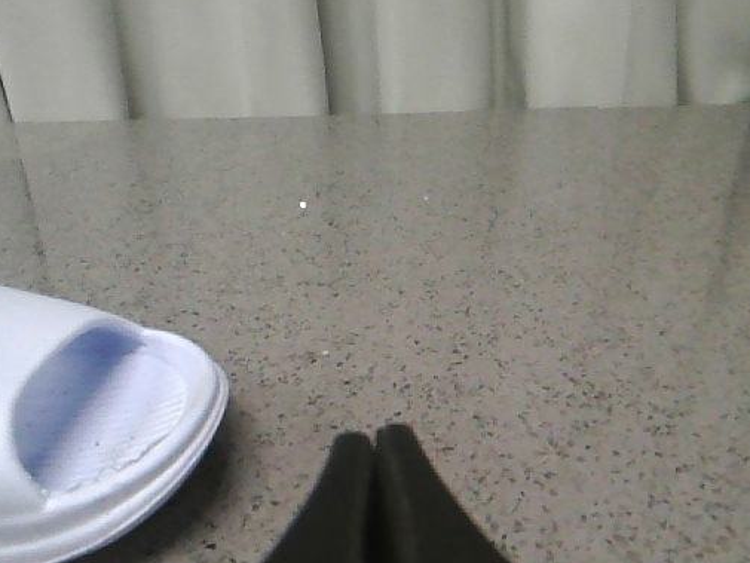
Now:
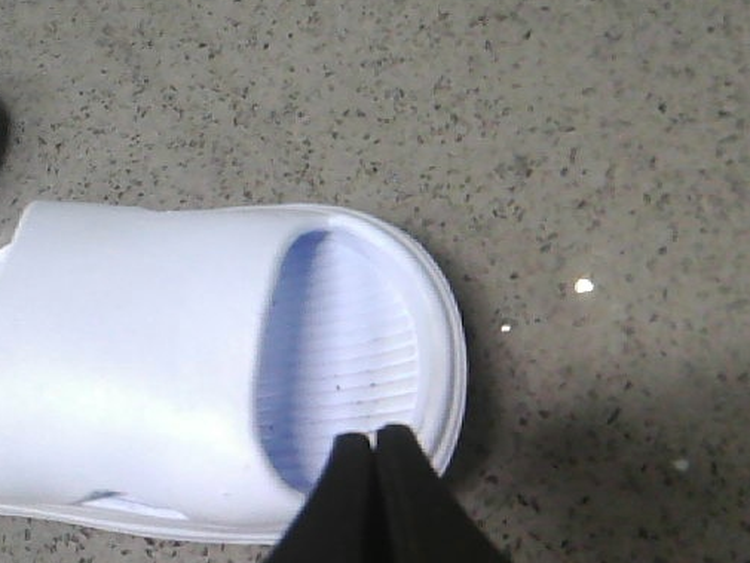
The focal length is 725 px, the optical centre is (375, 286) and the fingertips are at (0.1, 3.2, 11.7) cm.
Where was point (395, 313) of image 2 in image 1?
[174, 391]
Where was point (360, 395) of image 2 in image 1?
[115, 447]
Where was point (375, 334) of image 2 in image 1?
[150, 406]
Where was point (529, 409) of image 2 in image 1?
[263, 499]
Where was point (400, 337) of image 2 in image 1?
[169, 406]
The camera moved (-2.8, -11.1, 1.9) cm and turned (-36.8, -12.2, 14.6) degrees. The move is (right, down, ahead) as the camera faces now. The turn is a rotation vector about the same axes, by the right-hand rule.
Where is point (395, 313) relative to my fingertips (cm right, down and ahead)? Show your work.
In image 1: (174, 391)
Lens distortion: small
With the camera's turn undone = (174, 391) rotated by (36.8, 12.2, -14.6) degrees = (296, -66)
Parallax in y = -66 − 313 = -379 px
Pixels from centre = -66 − 286 = -352 px
Depth = (focal length × move down − pixels from centre × move ahead) ÷ parallax = (725 × (-11.1) − (-352) × 1.9) ÷ (-379) = (-8047.5 − (-668.8)) ÷ (-379) = -7378.7 ÷ (-379) = 19.5 cm
Right of the camera = (x − centre x) × depth ÷ focal length = (395 − 375) × 19.5 ÷ 725 = 0.5 cm
Down from the camera = (y − centre y) × depth ÷ focal length = (313 − 286) × 19.5 ÷ 725 = 0.7 cm
From the fingertips = (right, down, depth) − fingertips = (0.5, 0.7, 19.5) − (0.1, 3.2, 11.7) = (0.4, -2.5, 7.8) cm
Between the fingers? no
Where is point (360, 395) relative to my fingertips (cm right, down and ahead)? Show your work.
In image 1: (115, 447)
Lens distortion: small
With the camera's turn undone = (115, 447) rotated by (36.8, 12.2, -14.6) degrees = (262, 10)
Parallax in y = 10 − 395 = -385 px
Pixels from centre = 10 − 286 = -276 px
Depth = (focal length × move down − pixels from centre × move ahead) ÷ parallax = (725 × (-11.1) − (-276) × 1.9) ÷ (-385) = (-8047.5 − (-524.4)) ÷ (-385) = -7523.1 ÷ (-385) = 19.5 cm
Right of the camera = (x − centre x) × depth ÷ focal length = (360 − 375) × 19.5 ÷ 725 = -0.4 cm
Down from the camera = (y − centre y) × depth ÷ focal length = (395 − 286) × 19.5 ÷ 725 = 2.9 cm
From the fingertips = (right, down, depth) − fingertips = (-0.4, 2.9, 19.5) − (0.1, 3.2, 11.7) = (-0.5, -0.3, 7.8) cm
Between the fingers? no
